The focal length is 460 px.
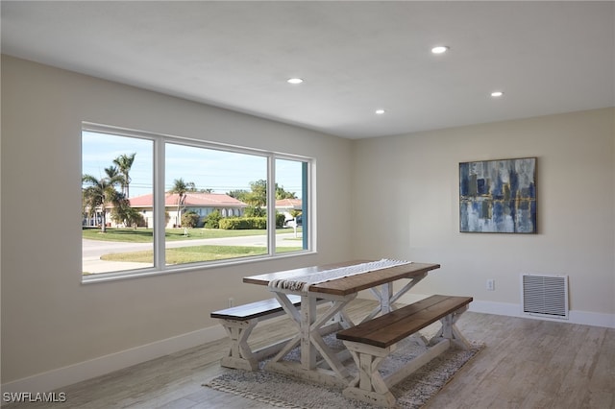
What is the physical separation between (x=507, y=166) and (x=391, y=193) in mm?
1586

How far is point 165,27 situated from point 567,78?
3133mm

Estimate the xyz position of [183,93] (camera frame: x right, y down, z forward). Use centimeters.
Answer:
(-111, -99, 407)

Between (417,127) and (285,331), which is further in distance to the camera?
(417,127)

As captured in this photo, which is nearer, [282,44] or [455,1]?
[455,1]

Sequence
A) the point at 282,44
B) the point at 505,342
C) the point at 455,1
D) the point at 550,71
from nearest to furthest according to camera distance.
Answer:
the point at 455,1 < the point at 282,44 < the point at 550,71 < the point at 505,342

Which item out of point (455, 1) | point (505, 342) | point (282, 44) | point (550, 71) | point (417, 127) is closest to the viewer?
point (455, 1)

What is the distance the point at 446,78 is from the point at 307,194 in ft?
9.14

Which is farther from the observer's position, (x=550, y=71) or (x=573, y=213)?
(x=573, y=213)

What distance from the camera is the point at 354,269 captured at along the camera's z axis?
13.2 ft

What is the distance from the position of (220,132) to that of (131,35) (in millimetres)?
1949

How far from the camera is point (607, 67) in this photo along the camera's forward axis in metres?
3.46

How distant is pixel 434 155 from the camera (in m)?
6.00

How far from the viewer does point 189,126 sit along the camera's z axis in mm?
4344

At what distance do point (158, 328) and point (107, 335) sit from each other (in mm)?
477

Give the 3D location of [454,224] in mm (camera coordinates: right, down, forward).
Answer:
(1877, 252, 5832)

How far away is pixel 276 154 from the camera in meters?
5.52

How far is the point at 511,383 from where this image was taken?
3244 millimetres

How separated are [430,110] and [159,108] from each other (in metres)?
2.77

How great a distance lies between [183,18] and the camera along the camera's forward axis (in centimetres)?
252

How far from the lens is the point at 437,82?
149 inches

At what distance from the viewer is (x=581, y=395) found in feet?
9.94

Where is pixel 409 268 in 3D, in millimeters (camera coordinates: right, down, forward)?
(919, 574, 4090)
